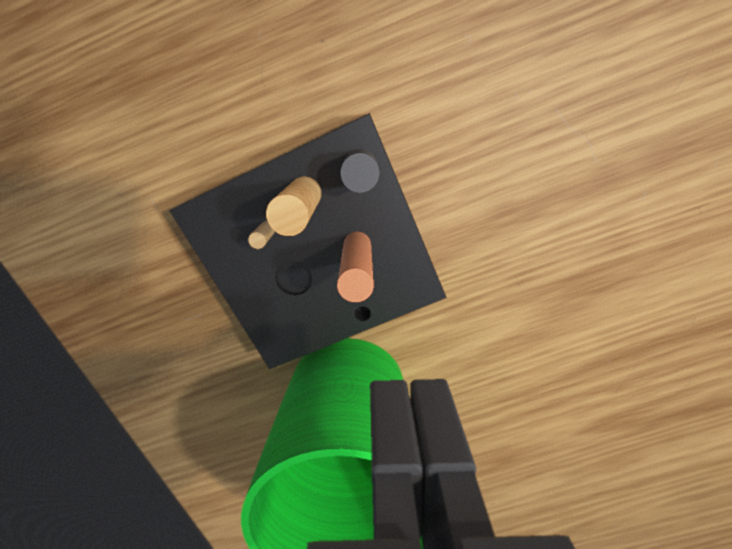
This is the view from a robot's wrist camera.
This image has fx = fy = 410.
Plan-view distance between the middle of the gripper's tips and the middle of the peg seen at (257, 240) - 2.5 in
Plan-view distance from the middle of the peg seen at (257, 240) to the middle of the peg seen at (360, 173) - 2.1 in
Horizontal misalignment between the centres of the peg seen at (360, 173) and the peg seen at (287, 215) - 1.1 in
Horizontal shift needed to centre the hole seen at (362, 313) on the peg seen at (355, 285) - 1.5 in
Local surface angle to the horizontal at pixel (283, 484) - 87°
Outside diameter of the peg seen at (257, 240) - 0.3 in
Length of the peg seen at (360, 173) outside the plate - 1.0 in
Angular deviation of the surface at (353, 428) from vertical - 2°
